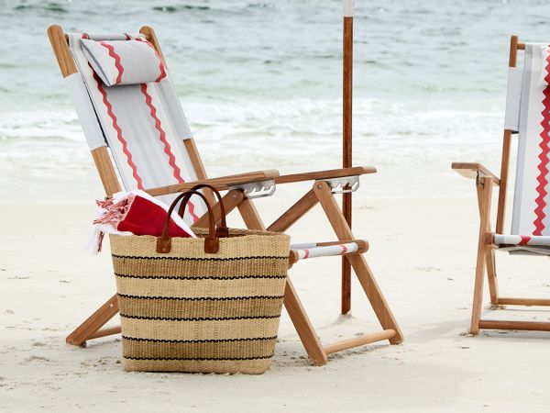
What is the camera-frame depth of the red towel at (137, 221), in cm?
569.1
